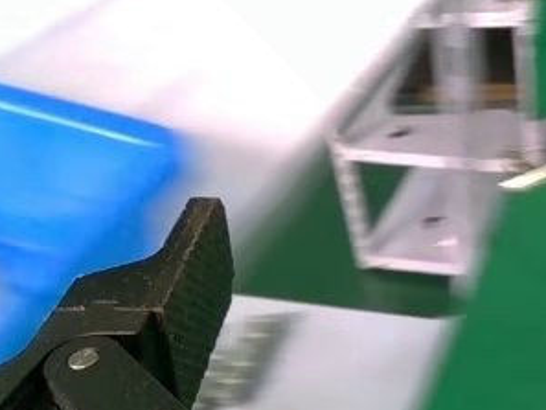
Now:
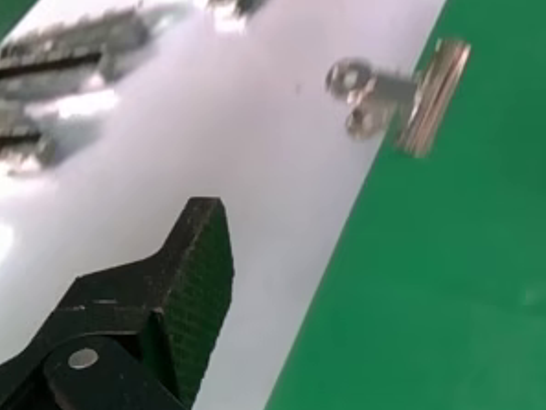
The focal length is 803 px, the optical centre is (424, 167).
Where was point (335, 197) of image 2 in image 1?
out of view
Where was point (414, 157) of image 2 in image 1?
out of view
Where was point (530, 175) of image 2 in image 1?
out of view
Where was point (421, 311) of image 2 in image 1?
out of view
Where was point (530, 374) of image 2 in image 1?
out of view
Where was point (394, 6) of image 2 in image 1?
out of view
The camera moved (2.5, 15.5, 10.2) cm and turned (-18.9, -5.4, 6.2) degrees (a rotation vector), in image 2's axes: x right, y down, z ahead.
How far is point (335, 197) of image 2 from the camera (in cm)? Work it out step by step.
In image 1: out of view, so can't triangulate
Estimated depth: about 54.2 cm
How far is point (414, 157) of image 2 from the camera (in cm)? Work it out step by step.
In image 1: out of view, so can't triangulate
Estimated depth: about 38.8 cm
